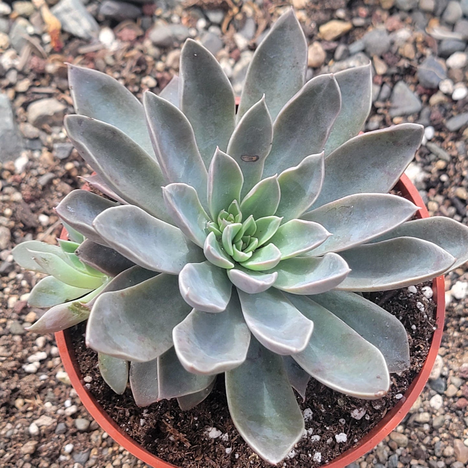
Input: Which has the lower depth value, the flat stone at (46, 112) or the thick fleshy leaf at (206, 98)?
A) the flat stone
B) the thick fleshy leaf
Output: B) the thick fleshy leaf
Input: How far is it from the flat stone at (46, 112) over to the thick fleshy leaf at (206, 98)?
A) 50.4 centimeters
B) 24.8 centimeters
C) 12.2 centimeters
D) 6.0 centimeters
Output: C) 12.2 centimeters
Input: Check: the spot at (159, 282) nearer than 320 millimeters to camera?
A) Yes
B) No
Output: A) Yes
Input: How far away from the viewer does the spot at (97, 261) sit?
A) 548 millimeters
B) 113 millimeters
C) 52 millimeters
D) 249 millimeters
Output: D) 249 millimeters
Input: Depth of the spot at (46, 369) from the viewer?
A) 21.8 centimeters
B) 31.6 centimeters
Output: B) 31.6 centimeters
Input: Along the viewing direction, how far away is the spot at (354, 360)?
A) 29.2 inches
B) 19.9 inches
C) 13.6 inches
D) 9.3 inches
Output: D) 9.3 inches
